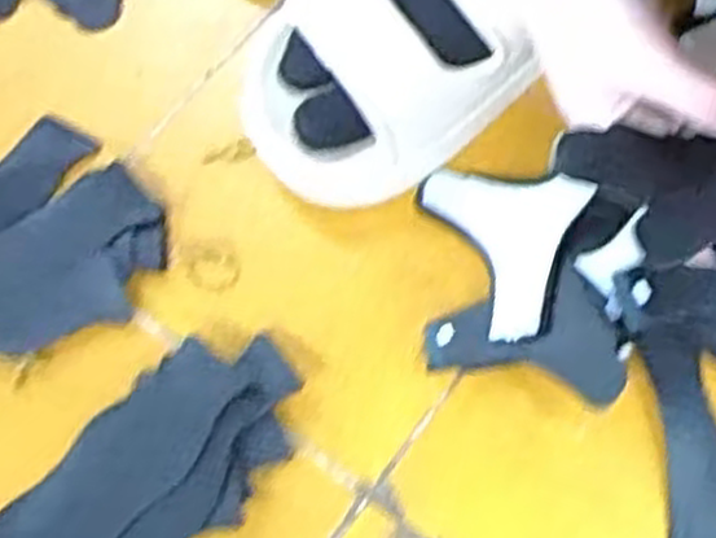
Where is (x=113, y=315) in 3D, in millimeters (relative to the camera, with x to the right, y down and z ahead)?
(-108, 20, 492)

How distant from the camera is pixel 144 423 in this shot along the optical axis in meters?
0.460

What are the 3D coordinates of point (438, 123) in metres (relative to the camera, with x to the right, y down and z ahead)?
(0.040, -0.067, 0.453)

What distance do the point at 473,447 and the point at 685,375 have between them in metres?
0.102

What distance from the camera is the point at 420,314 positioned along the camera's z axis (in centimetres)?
46.7

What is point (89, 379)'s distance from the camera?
1.585 feet

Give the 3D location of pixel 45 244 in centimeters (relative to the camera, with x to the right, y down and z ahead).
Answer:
(-14.2, -1.4, 50.5)

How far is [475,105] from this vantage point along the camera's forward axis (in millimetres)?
459

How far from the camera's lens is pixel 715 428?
1.399 feet

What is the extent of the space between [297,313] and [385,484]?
89mm

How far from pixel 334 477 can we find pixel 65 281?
0.159 m

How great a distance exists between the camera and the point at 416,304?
0.469 m

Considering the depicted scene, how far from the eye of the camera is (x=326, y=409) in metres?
0.460

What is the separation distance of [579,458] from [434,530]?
71mm

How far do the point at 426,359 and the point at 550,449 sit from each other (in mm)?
70

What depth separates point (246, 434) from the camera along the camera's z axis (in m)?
0.453

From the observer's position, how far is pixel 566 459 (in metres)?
0.438
